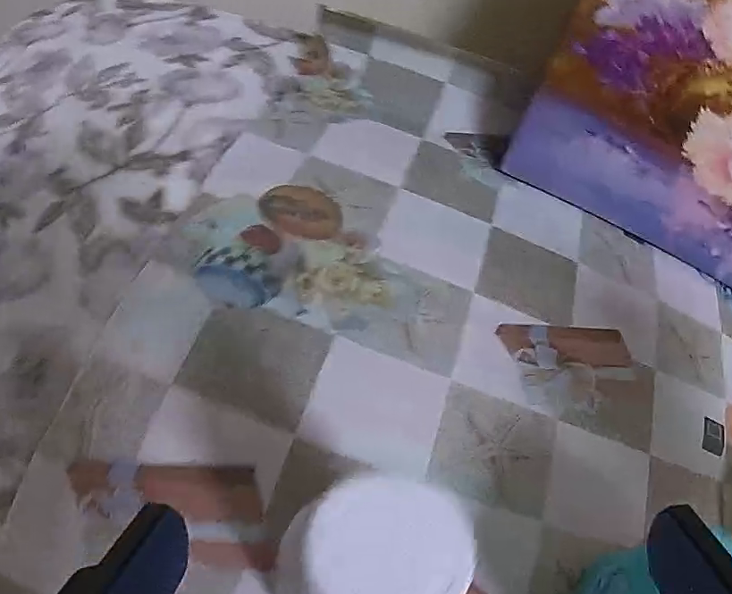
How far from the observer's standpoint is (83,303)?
27.6 centimetres

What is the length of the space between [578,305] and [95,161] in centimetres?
33.9

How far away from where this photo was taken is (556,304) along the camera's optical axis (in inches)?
13.34

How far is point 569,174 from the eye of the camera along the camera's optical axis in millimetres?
382

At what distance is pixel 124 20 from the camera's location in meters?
0.437

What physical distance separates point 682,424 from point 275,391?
0.836 feet

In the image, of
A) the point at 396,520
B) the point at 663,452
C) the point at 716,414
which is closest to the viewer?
the point at 396,520

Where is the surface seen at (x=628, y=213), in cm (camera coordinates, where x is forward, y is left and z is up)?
(38.4, -20.0, 6.8)

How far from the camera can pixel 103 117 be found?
1.178 ft

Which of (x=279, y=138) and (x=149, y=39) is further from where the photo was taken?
(x=149, y=39)

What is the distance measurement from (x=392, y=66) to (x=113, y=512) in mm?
372

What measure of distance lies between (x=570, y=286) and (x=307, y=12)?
334 millimetres

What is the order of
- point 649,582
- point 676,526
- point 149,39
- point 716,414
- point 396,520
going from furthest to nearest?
point 149,39, point 716,414, point 649,582, point 396,520, point 676,526

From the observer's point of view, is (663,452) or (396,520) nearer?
(396,520)

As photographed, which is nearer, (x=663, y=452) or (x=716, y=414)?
(x=663, y=452)

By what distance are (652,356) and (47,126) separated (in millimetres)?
461

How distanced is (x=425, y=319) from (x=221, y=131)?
19.8cm

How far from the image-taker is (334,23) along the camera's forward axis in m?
0.407

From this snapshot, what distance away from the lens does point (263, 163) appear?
0.356m

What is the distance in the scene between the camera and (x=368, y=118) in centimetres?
40.7

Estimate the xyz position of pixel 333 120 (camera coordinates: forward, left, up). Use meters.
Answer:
(0.397, 0.026, 0.133)

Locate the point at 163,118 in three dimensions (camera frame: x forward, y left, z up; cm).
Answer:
(36.7, 14.9, 13.2)

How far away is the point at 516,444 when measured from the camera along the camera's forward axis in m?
0.278
